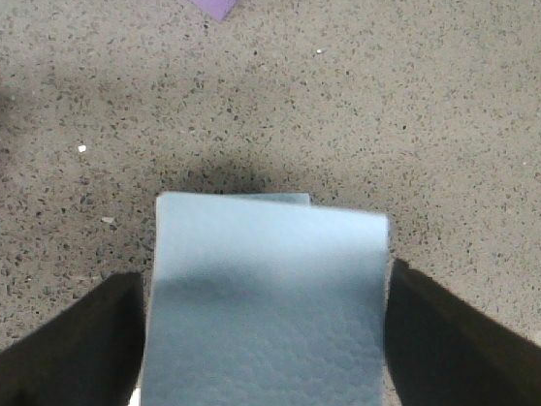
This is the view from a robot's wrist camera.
Question: Let me know the depth of the spot at pixel [199, 57].
Options: 501 mm | 249 mm
Answer: 249 mm

Question: Taking depth into account, what's the distance between the spot at pixel [514, 117] and the spot at pixel [397, 144]?
Options: 86 mm | 159 mm
Answer: 86 mm

Question: Estimate how far from the lens the spot at pixel [161, 88] is.
Options: 1055 mm | 645 mm | 241 mm | 395 mm
Answer: 241 mm

Question: Report the depth value at the spot at pixel [6, 381].
Options: 143 mm | 302 mm | 68 mm | 32 mm
Answer: 68 mm

Question: Which object lies further away from the lens, the spot at pixel [514, 117] or the spot at pixel [36, 337]?
Options: the spot at pixel [36, 337] | the spot at pixel [514, 117]
Answer: the spot at pixel [514, 117]

Question: Checking: how far is the spot at pixel [397, 144] from my camera right now?
Options: 2238 mm | 1115 mm | 277 mm | 555 mm
Answer: 277 mm

Question: From this vantage point, how far off is the spot at pixel [240, 140]?
Options: 592 mm | 384 mm | 250 mm | 162 mm
Answer: 250 mm

